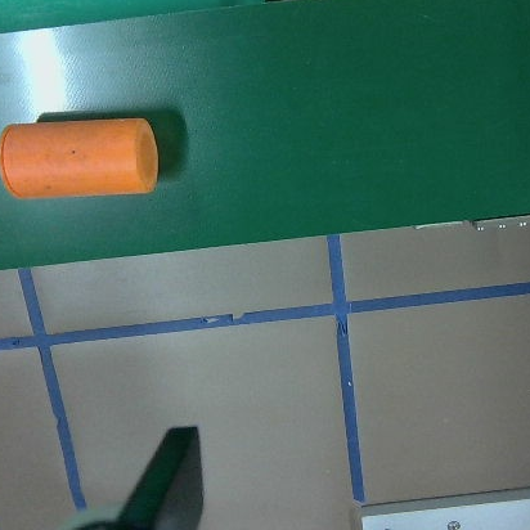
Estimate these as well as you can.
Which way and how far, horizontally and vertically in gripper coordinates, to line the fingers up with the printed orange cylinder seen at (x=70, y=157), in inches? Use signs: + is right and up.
-6.6, 2.9

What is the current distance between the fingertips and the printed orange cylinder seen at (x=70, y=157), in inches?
10.7

